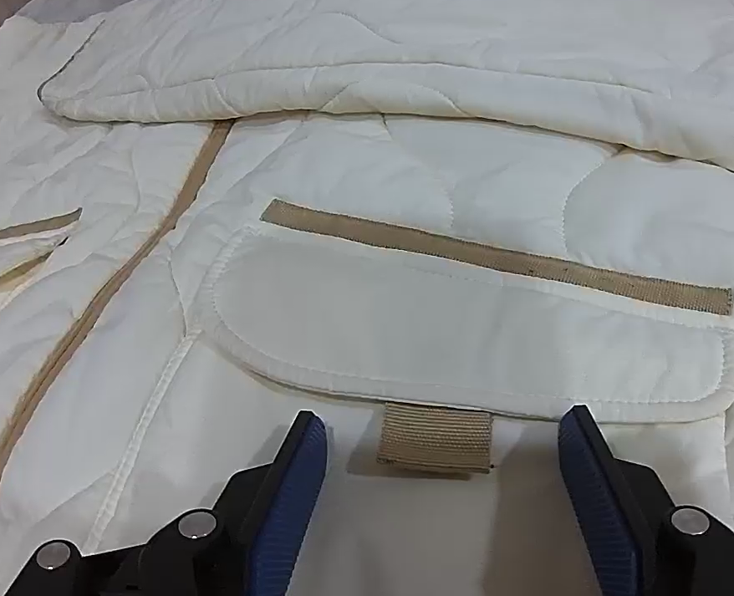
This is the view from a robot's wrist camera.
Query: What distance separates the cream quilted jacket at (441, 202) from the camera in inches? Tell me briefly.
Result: Measured from the camera, the cream quilted jacket at (441, 202) is 6.6 inches away.
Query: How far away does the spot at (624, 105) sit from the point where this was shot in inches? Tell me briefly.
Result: The depth of the spot at (624, 105) is 6.6 inches.
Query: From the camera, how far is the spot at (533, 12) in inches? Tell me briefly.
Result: From the viewpoint of this photo, the spot at (533, 12) is 8.0 inches away.
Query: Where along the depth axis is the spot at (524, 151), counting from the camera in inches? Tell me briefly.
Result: Relative to the camera, the spot at (524, 151) sits at a depth of 6.7 inches.
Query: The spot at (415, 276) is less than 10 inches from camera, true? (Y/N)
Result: Y
